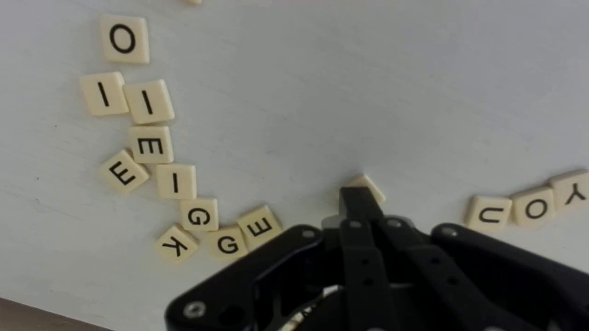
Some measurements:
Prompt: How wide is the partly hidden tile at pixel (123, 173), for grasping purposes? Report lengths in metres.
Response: Approx. 0.018 metres

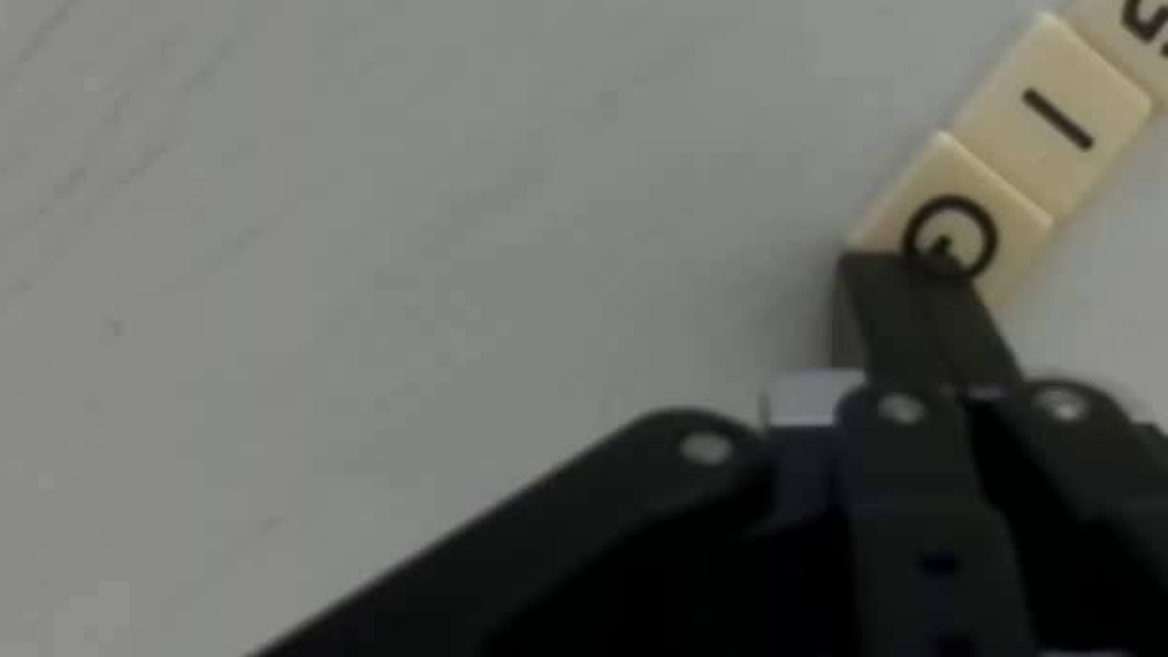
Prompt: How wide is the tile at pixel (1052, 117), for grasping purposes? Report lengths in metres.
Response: Approx. 0.020 metres

